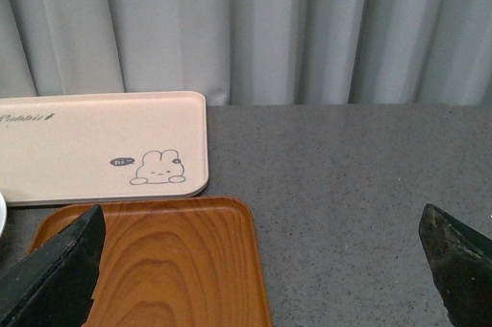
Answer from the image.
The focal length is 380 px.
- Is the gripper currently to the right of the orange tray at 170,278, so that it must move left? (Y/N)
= Y.
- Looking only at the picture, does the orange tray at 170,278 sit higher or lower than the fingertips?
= Lower.
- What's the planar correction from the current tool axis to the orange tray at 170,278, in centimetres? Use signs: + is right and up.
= (-5.7, -22.8)
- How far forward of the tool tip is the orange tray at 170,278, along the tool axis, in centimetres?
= 16.0
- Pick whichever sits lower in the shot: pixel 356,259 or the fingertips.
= Pixel 356,259.
